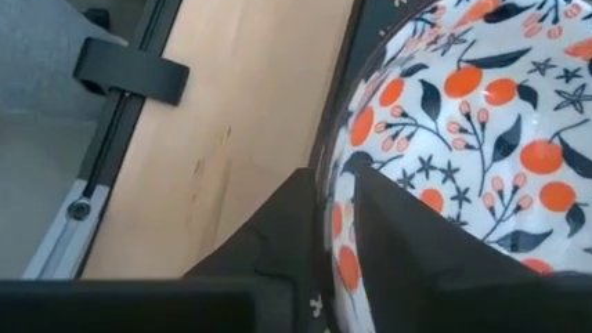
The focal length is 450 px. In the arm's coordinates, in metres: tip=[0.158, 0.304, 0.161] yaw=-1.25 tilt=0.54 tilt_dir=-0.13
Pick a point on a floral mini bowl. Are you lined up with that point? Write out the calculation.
Floral mini bowl: at (515, 118)
Going straight down, the gripper lands at: (243, 173)
Gap right in the picture ≈ 0.071 m
Gap up in the picture ≈ 0.021 m
Picture right, in the arm's axes = (cos(yaw), sin(yaw)) = (cos(-1.25), sin(-1.25)) = (0.315, -0.949)
Picture up, in the arm's axes = (-sin(yaw), cos(yaw)) = (0.949, 0.315)
Move = gap right × picture right + gap up × picture up = 0.071 × (0.315, -0.949) + 0.021 × (0.949, 0.315) = (0.042, -0.061) m
Target = tip + move = (0.158, 0.304) + (0.042, -0.061) = (0.200, 0.243) m
Distance to move = √(0.042² + (-0.061)²) = 0.074 m
Lined up (within 0.02 m)? 0.074 ≥ 0.02, so no
